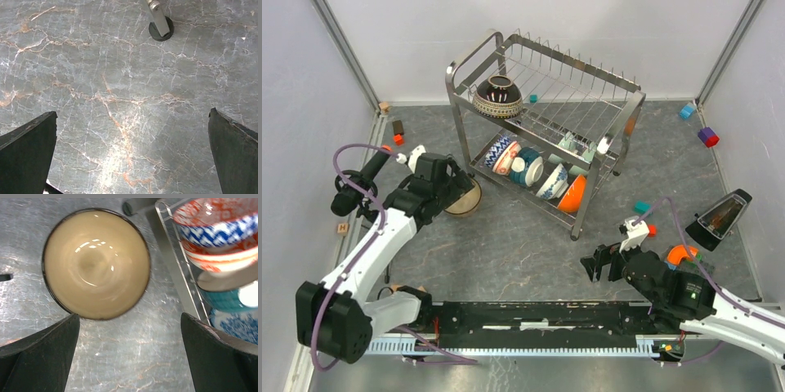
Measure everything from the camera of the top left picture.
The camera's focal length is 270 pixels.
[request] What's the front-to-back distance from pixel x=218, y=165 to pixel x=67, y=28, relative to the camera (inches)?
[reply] 6.1 inches
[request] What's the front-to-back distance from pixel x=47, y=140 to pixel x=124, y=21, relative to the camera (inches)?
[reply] 5.2 inches
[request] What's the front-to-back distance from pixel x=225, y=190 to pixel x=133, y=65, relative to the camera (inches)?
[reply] 5.1 inches
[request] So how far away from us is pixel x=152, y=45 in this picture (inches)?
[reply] 9.9 inches
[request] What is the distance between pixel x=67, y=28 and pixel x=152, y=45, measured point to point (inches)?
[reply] 3.9 inches
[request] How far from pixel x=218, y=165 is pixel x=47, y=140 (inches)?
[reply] 3.4 inches
